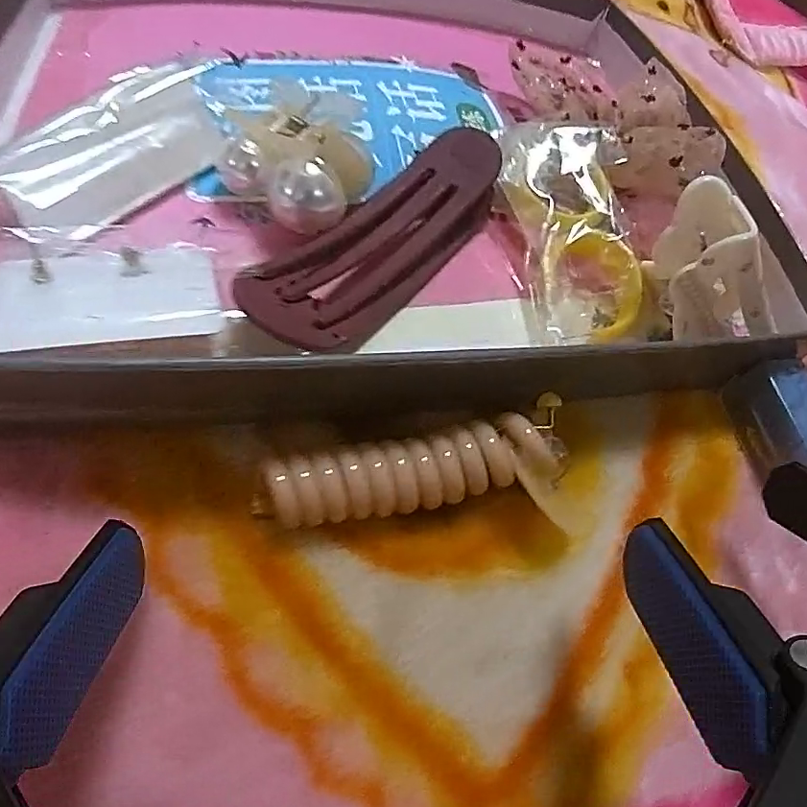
**Is the maroon hair clip at [372, 246] too wide for the robot's fingers, which open to 2 in?**
No.

**Horizontally in the photo, is the path from the grey shallow box at [286, 385] to the small blue box at [785, 418] to the right or to the left?**
Right.

**Imagine someone sliding the maroon hair clip at [372, 246] over to the earring card at [94, 303]. Right or left, in the image?**
Left.

**The maroon hair clip at [372, 246] is the goal: which vertical direction on screen gets the grey shallow box at [286, 385] there?**
Up.

**In the displayed image, does the maroon hair clip at [372, 246] lie down or up relative to the small blue box at [785, 418]?**
Up.

